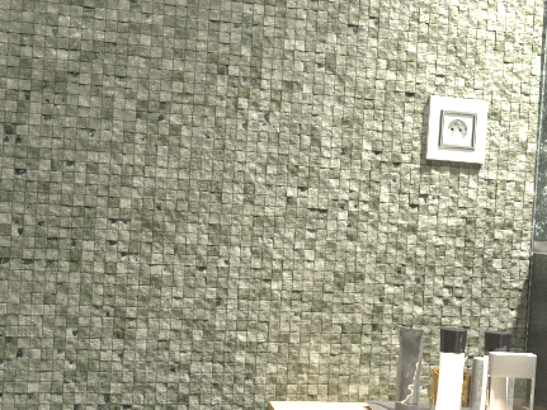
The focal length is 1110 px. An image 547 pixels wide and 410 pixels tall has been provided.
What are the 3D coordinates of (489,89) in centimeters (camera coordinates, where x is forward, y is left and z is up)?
(226, -44, 24)

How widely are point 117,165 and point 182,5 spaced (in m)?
0.33

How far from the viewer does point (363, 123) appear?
7.31 ft

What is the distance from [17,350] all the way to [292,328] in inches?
19.6

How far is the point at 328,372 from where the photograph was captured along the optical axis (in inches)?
87.4

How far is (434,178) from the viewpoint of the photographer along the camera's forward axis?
2242 millimetres

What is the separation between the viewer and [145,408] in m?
2.18

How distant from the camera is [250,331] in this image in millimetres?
2205

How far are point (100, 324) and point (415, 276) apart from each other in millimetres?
607

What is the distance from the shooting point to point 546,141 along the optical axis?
227 centimetres

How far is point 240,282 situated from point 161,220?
19cm

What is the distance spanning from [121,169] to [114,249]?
15 cm

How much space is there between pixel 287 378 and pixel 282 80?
0.58 metres

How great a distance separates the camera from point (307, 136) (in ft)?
7.28

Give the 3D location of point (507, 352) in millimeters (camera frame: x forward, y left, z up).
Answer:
(2017, -428, -274)

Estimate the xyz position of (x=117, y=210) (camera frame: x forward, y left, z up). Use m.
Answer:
(2.18, 0.28, -0.01)

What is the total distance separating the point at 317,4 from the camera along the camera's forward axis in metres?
2.22

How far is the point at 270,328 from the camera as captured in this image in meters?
2.21
